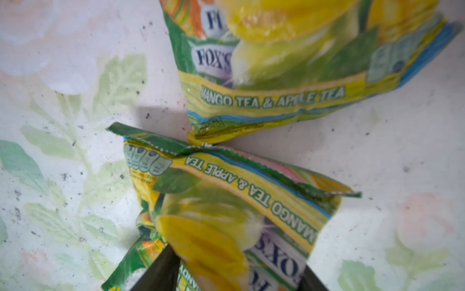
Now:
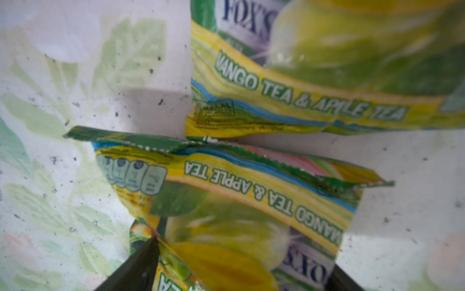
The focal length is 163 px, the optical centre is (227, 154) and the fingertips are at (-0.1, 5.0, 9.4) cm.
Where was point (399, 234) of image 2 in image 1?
[363, 203]
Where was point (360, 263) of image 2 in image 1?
[338, 236]
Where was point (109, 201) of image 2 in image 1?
[112, 207]
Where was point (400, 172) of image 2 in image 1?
[350, 147]
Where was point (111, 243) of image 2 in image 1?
[116, 247]
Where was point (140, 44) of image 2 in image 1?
[128, 73]
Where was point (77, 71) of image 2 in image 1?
[81, 100]
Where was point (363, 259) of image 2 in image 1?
[339, 231]
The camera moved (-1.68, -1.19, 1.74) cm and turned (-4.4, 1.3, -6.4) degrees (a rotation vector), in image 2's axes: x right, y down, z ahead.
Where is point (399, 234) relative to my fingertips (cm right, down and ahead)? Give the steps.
Match in image 1: (363, 203)
Lens distortion: small
With the camera's turn undone = (363, 203) rotated by (4.4, -1.3, 6.4) degrees = (349, 203)
Disparity in x = 349 - 399 = -50 px
Pixels from centre = 349 - 227 = 122 px
Depth = (focal length * move right - pixels from centre * move ahead) / disparity = (163 * (-1.68) - 122 * 1.74) / (-50) = (-273.84 - 212.28) / (-50) = -486.12 / (-50) = 9.7 cm
Right of the camera: about 10.3 cm
Down from the camera: about 4.5 cm
From the fingertips = (right, down, depth) - fingertips = (10.3, 4.5, 9.7) - (-0.1, 5.0, 9.4) = (10.4, -0.5, 0.3) cm
Between the fingers? no
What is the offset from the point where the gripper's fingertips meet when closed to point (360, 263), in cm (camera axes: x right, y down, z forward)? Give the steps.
Match in image 1: (338, 236)
Lens distortion: small
With the camera's turn undone = (338, 236) rotated by (4.4, -1.3, 6.4) degrees = (320, 231)
Disparity in x = 320 - 360 = -40 px
Pixels from centre = 320 - 227 = 93 px
Depth = (focal length * move right - pixels from centre * move ahead) / disparity = (163 * (-1.68) - 93 * 1.74) / (-40) = (-273.84 - 161.82) / (-40) = -435.66 / (-40) = 10.9 cm
Right of the camera: about 9.0 cm
Down from the camera: about 6.9 cm
From the fingertips = (right, down, depth) - fingertips = (9.0, 6.9, 10.9) - (-0.1, 5.0, 9.4) = (9.1, 1.9, 1.5) cm
Between the fingers? no
